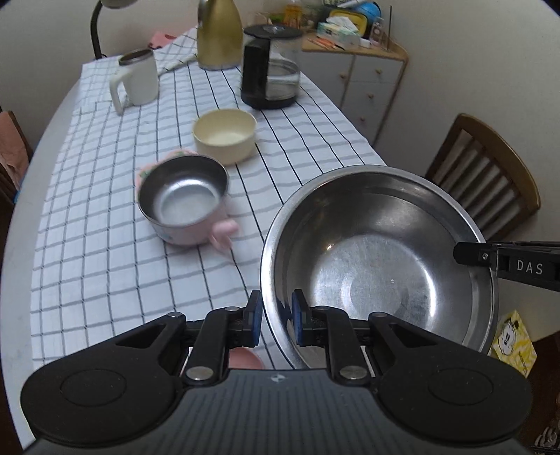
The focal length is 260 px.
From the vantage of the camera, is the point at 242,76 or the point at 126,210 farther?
the point at 242,76

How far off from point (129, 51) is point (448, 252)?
1.206m

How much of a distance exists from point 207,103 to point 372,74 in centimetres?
77.8

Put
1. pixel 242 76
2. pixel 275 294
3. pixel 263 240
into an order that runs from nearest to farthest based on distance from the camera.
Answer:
pixel 275 294 → pixel 263 240 → pixel 242 76

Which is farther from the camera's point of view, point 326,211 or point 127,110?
point 127,110

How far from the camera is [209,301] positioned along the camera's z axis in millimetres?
305

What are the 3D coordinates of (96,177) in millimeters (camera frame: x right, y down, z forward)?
(-338, -106, 401)

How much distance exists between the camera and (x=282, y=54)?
43.3 cm

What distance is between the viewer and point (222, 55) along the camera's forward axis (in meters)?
0.610

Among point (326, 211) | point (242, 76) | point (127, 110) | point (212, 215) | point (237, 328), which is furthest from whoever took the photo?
point (127, 110)

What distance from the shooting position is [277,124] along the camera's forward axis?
0.507 m

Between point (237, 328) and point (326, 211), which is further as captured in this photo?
point (326, 211)

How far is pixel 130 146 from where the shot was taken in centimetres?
44.7

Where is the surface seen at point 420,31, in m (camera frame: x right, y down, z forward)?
(0.606, -0.850, 0.727)

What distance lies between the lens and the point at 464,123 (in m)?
0.692

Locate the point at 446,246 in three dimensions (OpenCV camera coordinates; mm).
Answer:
(141, 11, 185)

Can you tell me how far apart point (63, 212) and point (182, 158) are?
26.0 centimetres

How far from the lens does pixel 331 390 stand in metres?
0.053

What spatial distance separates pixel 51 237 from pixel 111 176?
160 mm

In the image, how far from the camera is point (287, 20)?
0.712 metres

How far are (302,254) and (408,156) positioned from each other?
3.944ft

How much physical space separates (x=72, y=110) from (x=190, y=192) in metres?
0.594

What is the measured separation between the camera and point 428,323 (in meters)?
0.176
